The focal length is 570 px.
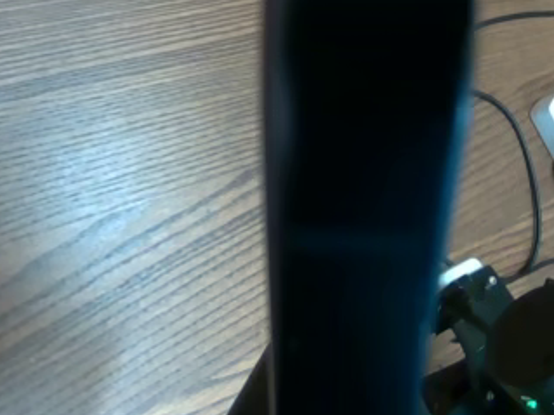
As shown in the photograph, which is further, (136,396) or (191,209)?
(191,209)

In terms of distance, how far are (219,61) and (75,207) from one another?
14.0 cm

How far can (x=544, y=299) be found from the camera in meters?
0.259

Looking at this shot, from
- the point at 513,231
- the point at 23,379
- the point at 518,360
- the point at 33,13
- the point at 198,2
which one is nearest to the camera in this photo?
the point at 518,360

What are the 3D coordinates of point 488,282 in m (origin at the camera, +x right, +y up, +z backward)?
(0.131, -0.046, -0.346)

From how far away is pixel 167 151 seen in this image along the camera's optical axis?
373 mm

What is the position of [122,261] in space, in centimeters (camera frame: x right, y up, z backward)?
(-9.4, -3.2, -35.4)

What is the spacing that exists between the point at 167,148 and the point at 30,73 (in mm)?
92

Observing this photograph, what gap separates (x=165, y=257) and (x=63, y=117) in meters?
0.107

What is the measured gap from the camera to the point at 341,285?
0.166ft

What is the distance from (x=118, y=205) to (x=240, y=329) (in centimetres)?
11.3

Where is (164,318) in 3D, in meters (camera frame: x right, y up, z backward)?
(-0.070, -0.068, -0.361)

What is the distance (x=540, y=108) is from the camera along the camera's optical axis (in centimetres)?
52.8

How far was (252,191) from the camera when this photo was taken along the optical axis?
39.6 cm

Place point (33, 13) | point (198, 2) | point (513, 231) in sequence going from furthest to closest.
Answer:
point (513, 231)
point (198, 2)
point (33, 13)

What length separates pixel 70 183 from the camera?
0.346m

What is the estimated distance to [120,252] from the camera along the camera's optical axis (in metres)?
0.354

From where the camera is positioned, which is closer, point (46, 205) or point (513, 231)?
point (46, 205)

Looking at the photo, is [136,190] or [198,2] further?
[198,2]

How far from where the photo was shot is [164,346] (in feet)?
1.177

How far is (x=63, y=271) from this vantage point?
1.110 feet

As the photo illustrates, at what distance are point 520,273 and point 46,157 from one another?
401 millimetres

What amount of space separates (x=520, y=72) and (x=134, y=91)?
0.376m
